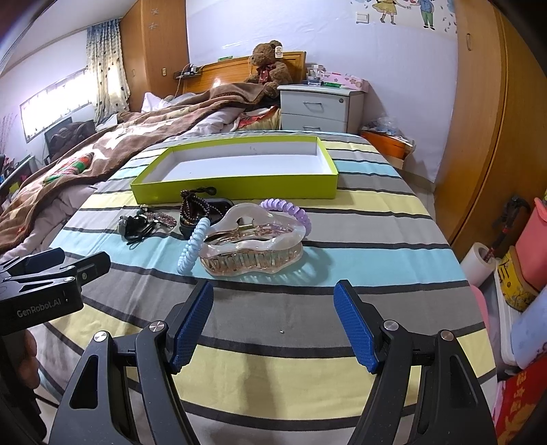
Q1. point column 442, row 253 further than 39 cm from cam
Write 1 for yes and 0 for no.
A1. 0

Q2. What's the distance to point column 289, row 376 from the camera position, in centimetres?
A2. I'd estimate 10.9 cm.

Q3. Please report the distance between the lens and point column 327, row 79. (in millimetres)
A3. That's 1031 mm.

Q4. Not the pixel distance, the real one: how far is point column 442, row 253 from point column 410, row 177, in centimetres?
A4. Somewhere around 138.4 cm.

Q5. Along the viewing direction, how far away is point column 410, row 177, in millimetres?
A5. 1231 mm, roughly.

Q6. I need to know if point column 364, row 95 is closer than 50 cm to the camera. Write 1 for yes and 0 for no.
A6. 0

